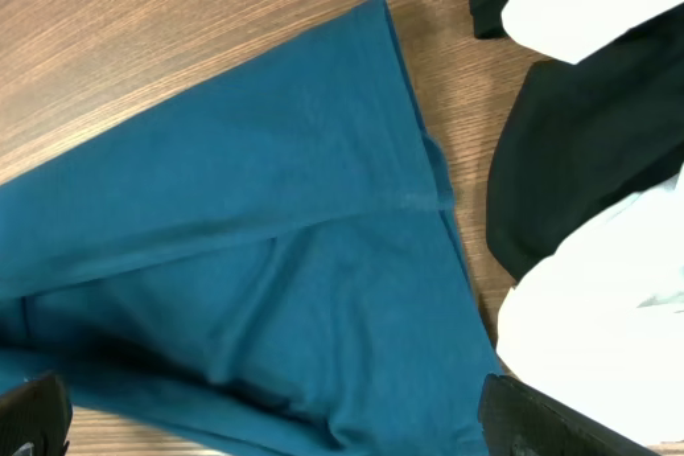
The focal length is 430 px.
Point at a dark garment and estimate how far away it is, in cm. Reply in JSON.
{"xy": [609, 119], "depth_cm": 21.8}
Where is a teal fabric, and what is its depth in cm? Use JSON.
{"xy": [213, 266], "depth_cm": 36.0}
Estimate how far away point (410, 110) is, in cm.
26.5
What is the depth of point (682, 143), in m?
0.205
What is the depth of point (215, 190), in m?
0.344
